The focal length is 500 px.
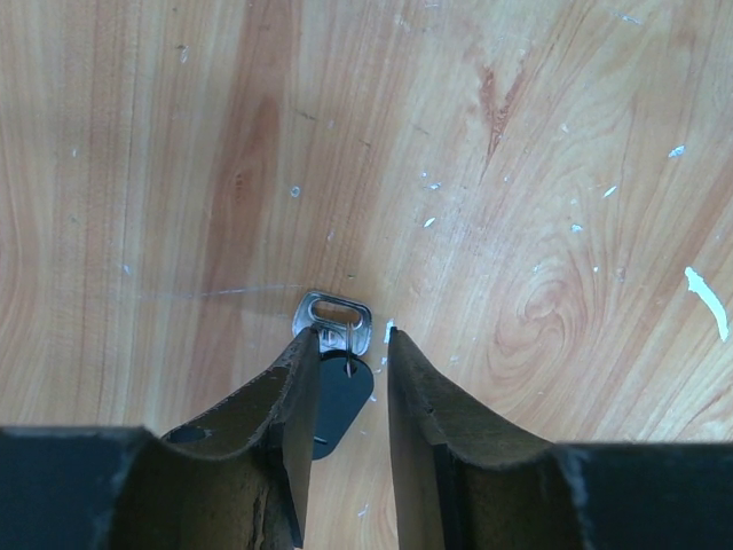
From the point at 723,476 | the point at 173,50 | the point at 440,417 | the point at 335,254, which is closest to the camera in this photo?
the point at 723,476

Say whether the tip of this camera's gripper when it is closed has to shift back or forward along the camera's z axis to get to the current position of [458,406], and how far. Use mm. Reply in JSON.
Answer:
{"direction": "back", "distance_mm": 59}

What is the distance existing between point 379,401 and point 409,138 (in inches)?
3.51

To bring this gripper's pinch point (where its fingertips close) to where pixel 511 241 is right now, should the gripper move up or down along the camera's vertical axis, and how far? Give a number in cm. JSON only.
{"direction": "up", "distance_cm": 2.9}

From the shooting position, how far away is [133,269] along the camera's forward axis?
5.82 inches

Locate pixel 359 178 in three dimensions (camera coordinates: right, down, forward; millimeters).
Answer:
(-2, -28, 142)

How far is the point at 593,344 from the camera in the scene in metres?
0.168

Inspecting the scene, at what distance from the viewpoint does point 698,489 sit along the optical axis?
0.107 ft

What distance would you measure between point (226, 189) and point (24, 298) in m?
0.073

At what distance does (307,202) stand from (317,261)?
19mm

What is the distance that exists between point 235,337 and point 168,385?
0.030 meters

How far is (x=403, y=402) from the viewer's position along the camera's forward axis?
0.100m

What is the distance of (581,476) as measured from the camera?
0.033 metres

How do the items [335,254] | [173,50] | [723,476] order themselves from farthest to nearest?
[335,254], [173,50], [723,476]

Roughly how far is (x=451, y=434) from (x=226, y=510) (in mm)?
37

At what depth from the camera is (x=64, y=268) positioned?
14.6 centimetres

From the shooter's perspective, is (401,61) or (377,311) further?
(377,311)

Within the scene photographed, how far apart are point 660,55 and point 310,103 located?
0.095 m

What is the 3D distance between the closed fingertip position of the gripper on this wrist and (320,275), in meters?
0.022

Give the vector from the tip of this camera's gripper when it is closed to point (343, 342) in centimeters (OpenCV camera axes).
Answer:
(-0.4, 0.3, 1.2)

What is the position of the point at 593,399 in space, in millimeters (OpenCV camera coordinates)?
(81, 45, 177)

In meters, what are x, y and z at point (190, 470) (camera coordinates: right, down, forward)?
(-0.014, 0.016, 0.040)

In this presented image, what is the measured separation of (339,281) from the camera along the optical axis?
154 mm

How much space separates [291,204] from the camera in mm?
143

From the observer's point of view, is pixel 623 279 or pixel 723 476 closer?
pixel 723 476

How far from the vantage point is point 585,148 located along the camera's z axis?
0.468ft

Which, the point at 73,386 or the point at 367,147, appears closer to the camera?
the point at 367,147
